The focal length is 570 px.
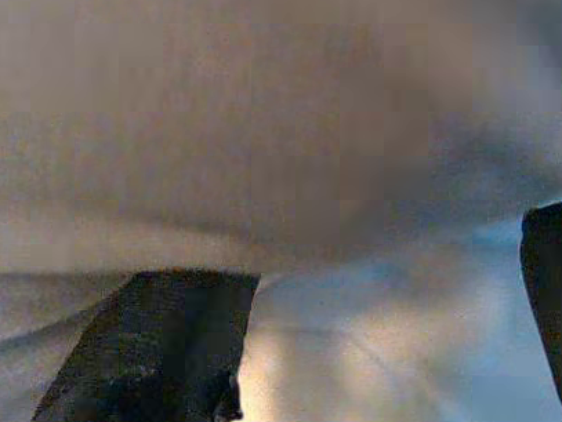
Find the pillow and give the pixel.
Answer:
(311, 54)

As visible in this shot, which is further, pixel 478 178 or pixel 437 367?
pixel 437 367

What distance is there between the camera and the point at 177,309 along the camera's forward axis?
0.070 metres

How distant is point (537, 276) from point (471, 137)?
2.7 centimetres

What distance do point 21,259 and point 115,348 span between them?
17 mm

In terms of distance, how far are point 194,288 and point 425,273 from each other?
0.179 feet

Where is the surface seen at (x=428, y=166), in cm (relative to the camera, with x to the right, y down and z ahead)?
(2.0, -0.6, 7.3)

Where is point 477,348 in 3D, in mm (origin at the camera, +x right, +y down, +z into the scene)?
(45, 31, 127)

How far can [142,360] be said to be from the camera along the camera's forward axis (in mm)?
65

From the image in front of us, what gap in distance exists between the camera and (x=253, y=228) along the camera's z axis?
0.237ft

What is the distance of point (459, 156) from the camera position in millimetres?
73

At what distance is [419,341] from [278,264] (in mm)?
68

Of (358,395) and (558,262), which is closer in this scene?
(558,262)

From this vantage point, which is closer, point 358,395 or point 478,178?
point 478,178

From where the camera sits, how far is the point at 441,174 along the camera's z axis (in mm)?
75

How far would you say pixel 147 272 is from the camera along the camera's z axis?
0.233 ft

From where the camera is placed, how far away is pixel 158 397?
64 mm

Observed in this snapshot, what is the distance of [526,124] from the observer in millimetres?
71
